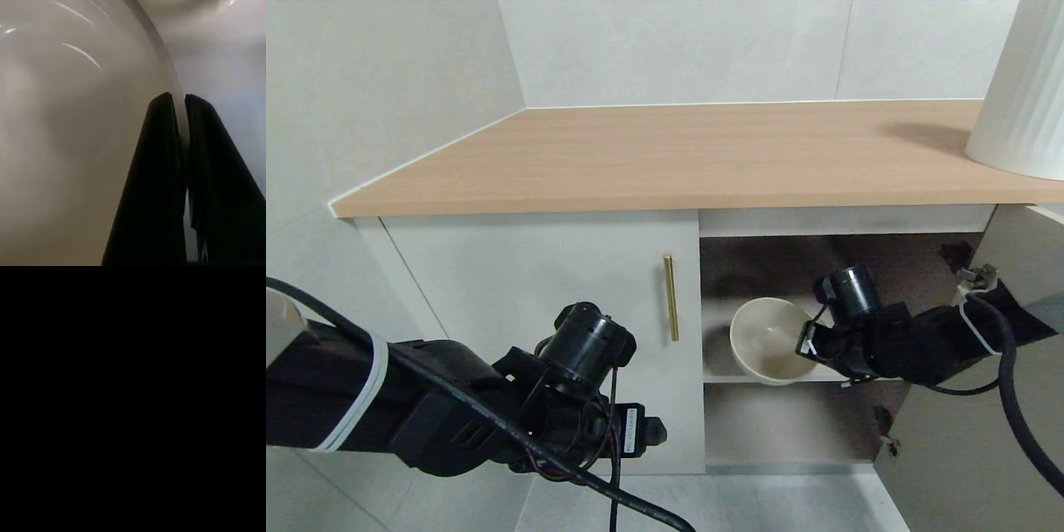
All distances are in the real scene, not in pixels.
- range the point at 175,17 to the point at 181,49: 2.7 cm
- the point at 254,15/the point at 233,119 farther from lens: the point at 233,119
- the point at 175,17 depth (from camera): 27.3 cm
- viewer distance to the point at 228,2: 25.9 cm
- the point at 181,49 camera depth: 27.4 cm
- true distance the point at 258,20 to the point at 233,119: 36.7 cm
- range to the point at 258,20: 25.3 cm
